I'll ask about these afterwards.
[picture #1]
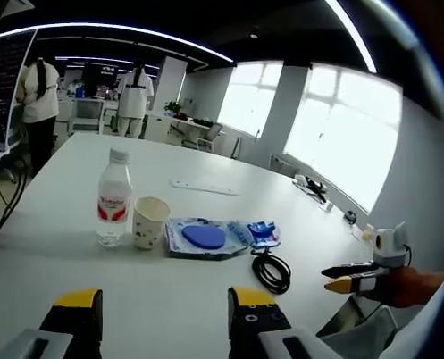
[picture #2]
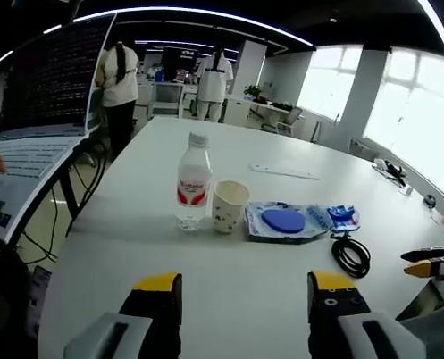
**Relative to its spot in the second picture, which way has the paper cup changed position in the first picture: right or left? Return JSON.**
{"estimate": "left"}

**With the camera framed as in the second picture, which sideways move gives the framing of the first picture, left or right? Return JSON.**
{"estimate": "right"}

